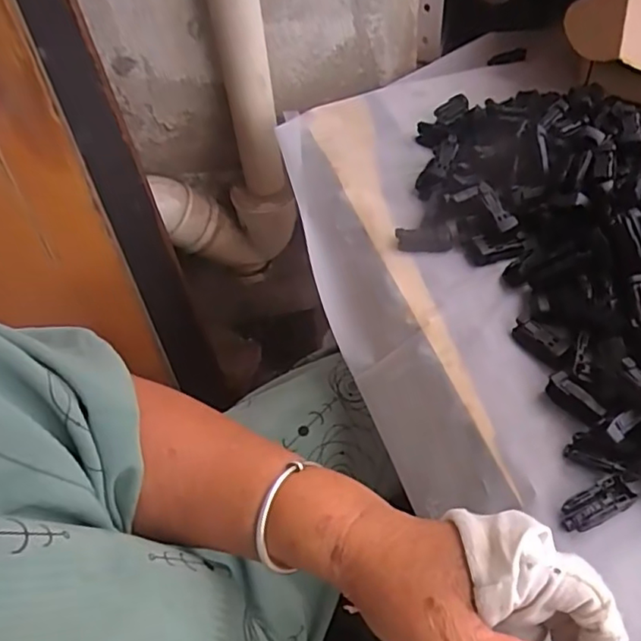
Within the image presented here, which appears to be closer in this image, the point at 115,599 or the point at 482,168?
the point at 115,599

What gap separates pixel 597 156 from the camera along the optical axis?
1.549ft

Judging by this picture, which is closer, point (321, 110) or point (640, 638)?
point (640, 638)

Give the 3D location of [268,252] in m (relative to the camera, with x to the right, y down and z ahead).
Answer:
(-0.061, -0.091, 0.838)

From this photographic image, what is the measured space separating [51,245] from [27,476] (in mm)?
468

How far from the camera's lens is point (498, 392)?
0.403 metres

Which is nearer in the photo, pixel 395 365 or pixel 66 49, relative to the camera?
pixel 395 365

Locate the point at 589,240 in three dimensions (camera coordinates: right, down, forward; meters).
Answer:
(0.205, -0.060, 0.421)

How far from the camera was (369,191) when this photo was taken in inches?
21.96

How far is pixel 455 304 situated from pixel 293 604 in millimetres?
273

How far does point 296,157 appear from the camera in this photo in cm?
61.0

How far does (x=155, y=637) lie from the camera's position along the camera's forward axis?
248 mm

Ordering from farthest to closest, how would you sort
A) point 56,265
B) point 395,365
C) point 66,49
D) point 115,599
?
point 56,265
point 66,49
point 395,365
point 115,599

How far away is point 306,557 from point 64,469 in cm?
11.6

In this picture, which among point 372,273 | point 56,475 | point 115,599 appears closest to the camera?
point 115,599

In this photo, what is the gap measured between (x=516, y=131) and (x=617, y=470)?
1.043 ft

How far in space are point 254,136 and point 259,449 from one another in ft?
1.681

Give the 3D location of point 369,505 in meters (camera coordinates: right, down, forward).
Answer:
(0.027, 0.092, 0.285)

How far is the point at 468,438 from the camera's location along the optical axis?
1.277ft

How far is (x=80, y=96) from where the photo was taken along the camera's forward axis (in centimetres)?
65.2

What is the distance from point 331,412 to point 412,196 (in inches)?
8.35

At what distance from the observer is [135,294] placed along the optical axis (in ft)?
2.383

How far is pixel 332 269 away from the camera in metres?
0.529
